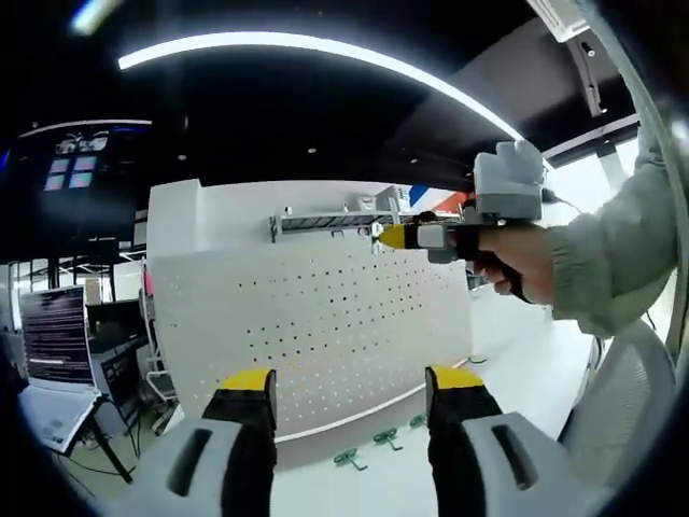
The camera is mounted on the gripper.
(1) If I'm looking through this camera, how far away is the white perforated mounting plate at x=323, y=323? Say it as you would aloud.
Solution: thirty-nine centimetres
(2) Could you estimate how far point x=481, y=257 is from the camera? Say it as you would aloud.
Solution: twenty centimetres
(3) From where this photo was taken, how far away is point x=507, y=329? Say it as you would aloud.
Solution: sixty-seven centimetres
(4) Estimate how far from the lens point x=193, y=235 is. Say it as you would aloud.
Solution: two hundred seventeen centimetres
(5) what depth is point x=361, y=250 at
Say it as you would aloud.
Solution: forty-four centimetres
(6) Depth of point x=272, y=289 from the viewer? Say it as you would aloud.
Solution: thirty-seven centimetres
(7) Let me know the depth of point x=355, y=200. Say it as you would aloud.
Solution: three hundred four centimetres
